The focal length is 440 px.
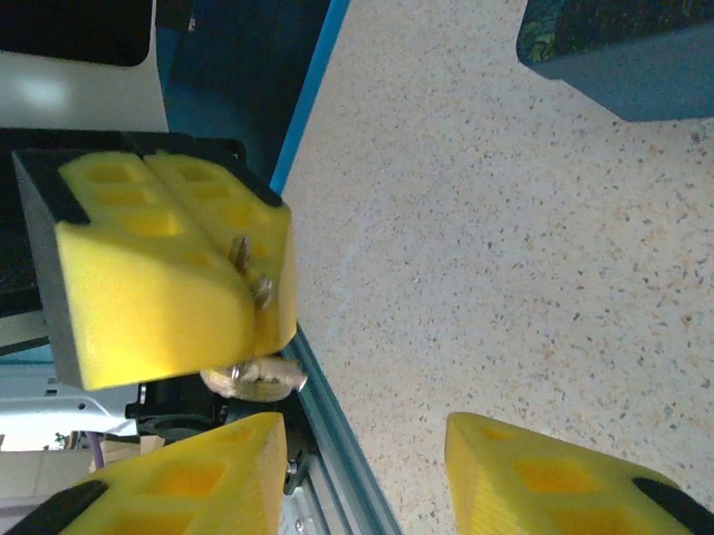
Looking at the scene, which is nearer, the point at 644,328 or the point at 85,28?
the point at 85,28

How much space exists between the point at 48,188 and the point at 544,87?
0.257 metres

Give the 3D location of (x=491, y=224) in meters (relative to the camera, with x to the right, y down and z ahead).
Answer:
(0.083, -0.030, 0.273)

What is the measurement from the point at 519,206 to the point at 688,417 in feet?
0.440

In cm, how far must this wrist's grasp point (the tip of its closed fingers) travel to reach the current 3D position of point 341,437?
30.1

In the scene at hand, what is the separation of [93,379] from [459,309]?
0.231m

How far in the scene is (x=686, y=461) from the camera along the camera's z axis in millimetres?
167

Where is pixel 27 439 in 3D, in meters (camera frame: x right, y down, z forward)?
(-0.277, 0.140, 0.362)

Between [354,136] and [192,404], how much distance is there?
30.6cm

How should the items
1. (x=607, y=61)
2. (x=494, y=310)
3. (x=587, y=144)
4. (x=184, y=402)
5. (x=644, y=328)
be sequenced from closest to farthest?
(x=607, y=61) → (x=644, y=328) → (x=587, y=144) → (x=494, y=310) → (x=184, y=402)

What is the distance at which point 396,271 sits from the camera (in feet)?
1.145

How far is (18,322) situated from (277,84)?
1.932 feet

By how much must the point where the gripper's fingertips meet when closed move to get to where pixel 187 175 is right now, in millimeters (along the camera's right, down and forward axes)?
(-46, -60, 21)

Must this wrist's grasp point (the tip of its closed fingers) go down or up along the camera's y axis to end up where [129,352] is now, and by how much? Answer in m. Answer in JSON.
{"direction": "up", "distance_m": 0.019}

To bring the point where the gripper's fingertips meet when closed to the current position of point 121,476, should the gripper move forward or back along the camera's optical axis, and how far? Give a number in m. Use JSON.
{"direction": "back", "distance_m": 0.028}

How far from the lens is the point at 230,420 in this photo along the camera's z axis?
42.6 centimetres

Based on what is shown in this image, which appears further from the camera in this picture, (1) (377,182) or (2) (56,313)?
(1) (377,182)

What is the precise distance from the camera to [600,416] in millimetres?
197

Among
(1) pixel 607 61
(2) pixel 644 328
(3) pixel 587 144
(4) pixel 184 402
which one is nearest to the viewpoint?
(1) pixel 607 61

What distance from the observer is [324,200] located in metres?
0.489

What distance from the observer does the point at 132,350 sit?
0.270 feet

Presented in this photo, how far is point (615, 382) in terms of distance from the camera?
0.194 m

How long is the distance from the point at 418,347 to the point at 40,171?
10.07 inches

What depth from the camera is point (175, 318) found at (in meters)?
0.080

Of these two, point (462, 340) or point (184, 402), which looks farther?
point (184, 402)

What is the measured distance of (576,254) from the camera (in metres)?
0.220

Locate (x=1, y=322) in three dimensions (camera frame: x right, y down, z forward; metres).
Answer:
(-0.103, 0.015, 0.125)
